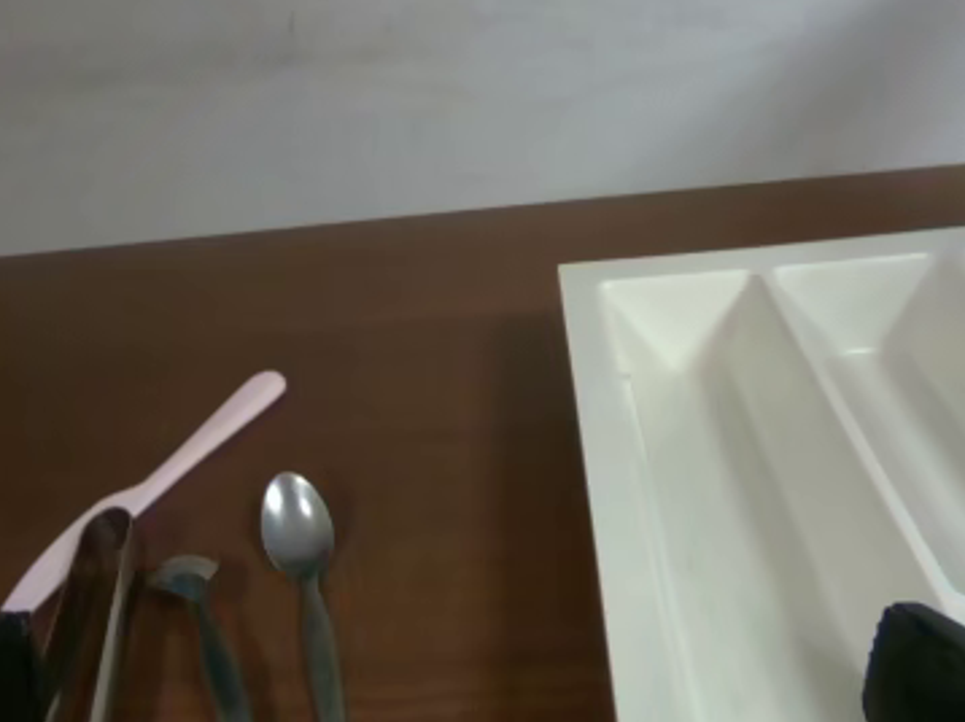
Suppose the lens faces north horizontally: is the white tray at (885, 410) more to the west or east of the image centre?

east

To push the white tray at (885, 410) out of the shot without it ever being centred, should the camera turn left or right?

left

